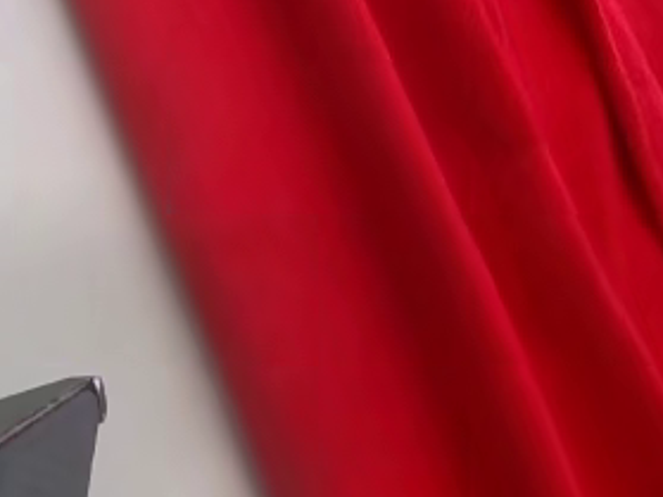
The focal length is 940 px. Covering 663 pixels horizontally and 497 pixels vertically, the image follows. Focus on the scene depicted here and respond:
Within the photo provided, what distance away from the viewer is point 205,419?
0.429ft

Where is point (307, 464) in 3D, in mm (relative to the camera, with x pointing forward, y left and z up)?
(136, 4, -32)

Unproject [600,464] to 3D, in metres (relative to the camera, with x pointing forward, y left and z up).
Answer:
(0.162, -0.047, -0.038)

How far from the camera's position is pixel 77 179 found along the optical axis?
133 millimetres

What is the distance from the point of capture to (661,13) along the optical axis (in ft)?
0.74

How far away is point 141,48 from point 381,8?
0.04 meters

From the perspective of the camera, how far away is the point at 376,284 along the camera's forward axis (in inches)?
5.53

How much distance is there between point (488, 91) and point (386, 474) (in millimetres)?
72

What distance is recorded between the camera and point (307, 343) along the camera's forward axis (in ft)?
0.46

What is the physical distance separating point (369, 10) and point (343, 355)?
0.205ft

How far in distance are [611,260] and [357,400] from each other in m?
0.08

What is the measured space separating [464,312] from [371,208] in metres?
0.02

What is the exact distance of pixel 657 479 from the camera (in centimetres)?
16.9

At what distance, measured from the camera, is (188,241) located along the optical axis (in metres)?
0.14

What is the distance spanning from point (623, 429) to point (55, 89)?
11.0cm

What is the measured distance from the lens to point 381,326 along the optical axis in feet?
0.45

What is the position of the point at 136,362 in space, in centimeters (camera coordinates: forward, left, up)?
(12.8, 2.7, -1.6)

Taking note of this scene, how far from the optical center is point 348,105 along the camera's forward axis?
151mm
